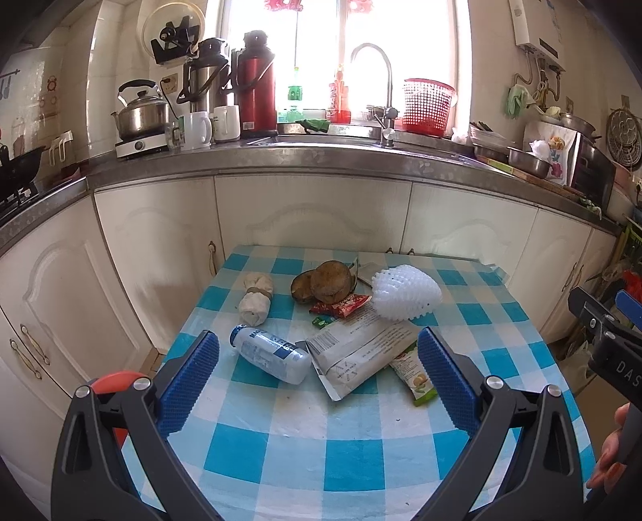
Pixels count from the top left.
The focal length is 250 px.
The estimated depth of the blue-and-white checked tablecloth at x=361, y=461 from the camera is 17.2 centimetres.
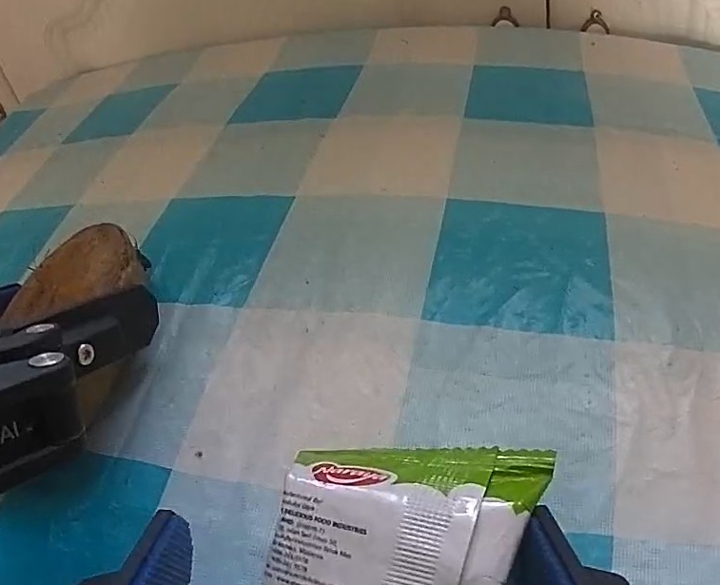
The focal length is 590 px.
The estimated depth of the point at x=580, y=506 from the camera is 12.1 centimetres.
